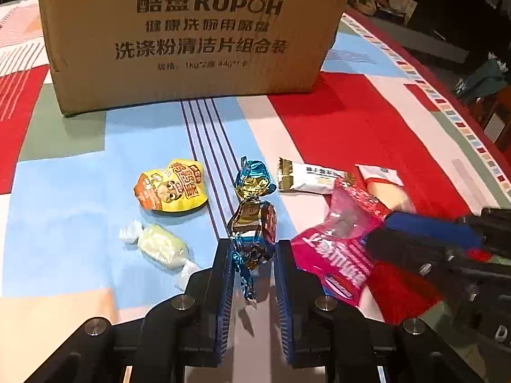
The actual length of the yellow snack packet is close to 4.2cm.
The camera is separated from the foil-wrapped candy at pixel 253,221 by 12.0cm.
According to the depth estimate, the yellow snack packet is 15.8cm from the camera.
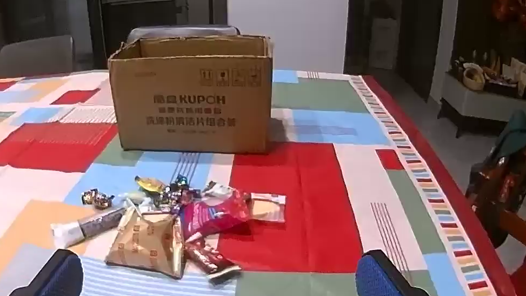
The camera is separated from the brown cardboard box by 45.7cm.
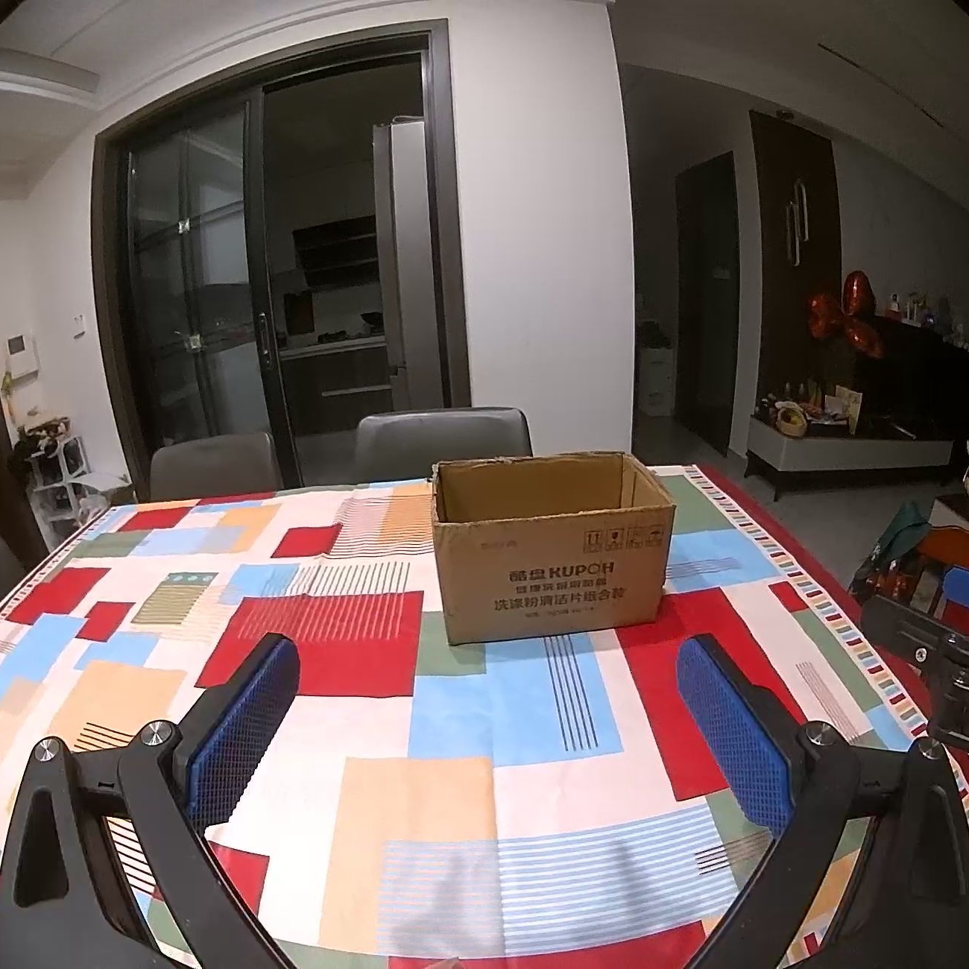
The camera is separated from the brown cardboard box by 41.7cm.
